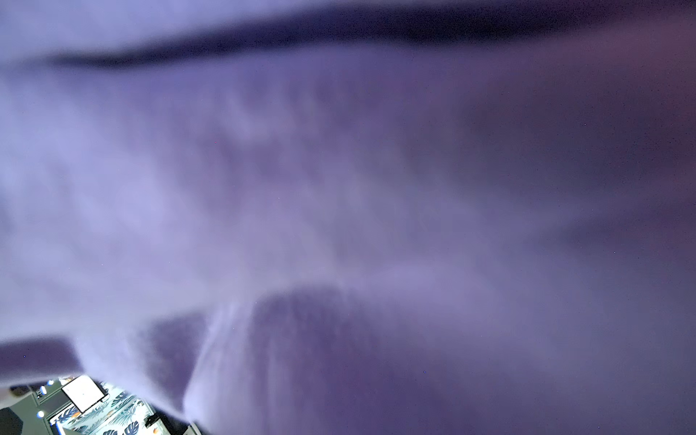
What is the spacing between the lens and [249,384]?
2.43 inches

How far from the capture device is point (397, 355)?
0.053m
